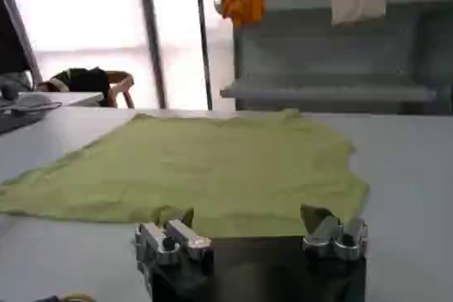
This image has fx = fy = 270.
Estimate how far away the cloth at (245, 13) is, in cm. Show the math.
Real size ≈ 18.0 cm
Edges: (221, 13), (263, 13)
Apparent size = 263 - 221 = 42 px
Depth = focal length * real size / apparent size = 270 * 18.0 / 42 = 115.7 cm
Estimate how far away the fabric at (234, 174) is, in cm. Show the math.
Real size ≈ 52.2 cm
Edges: (24, 174), (352, 174)
Apparent size = 352 - 24 = 328 px
Depth = focal length * real size / apparent size = 270 * 52.2 / 328 = 43.0 cm
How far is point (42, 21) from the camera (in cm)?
210.9
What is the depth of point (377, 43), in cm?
133.6
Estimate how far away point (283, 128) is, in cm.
59.4
